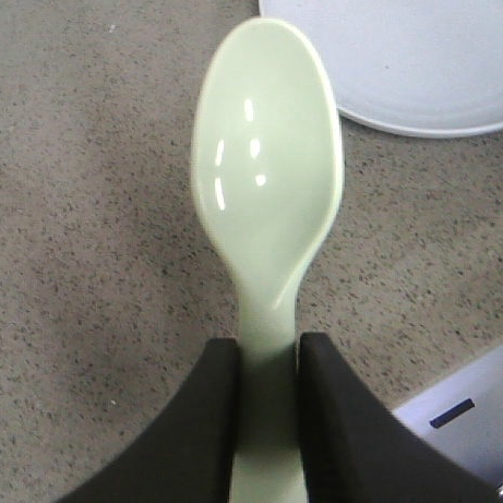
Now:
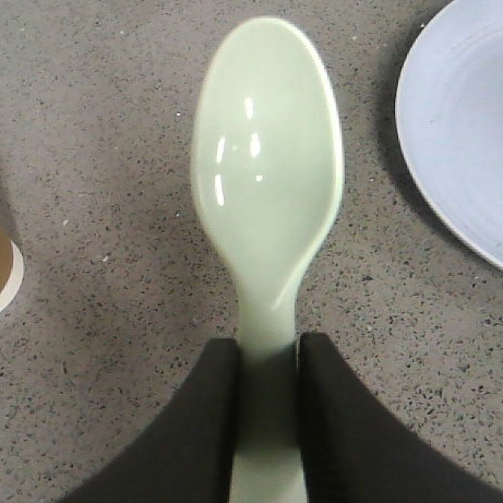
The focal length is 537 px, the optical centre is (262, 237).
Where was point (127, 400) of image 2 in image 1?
[23, 236]
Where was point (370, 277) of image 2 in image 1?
hidden
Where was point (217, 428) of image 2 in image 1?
on the gripper
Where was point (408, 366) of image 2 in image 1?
hidden
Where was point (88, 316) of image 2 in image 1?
out of view
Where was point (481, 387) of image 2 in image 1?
hidden
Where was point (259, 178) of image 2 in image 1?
moved
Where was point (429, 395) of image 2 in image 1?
hidden
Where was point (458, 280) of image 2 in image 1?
hidden
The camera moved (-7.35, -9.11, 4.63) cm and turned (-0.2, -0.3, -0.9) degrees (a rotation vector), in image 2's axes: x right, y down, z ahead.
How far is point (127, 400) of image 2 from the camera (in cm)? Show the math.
Same point in image 1: (23, 236)
Lens distortion: small
Corrected for the turn = (23, 236) rotated by (0.2, 0.3, 0.9) degrees = (26, 230)
Parallax in y = 230 − 400 = -170 px
Pixels from centre = 230 − 237 = -7 px
Depth = (focal length × move down − pixels from centre × move ahead) / parallax = (537 × (-9.11) − (-7) × 4.63) / (-170) = (-4892.07 − (-32.41)) / (-170) = -4859.66 / (-170) = 28.6 cm
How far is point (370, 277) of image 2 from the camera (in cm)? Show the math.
Same point in image 1: hidden, so can't triangulate
Depth ≈ 29.9 cm
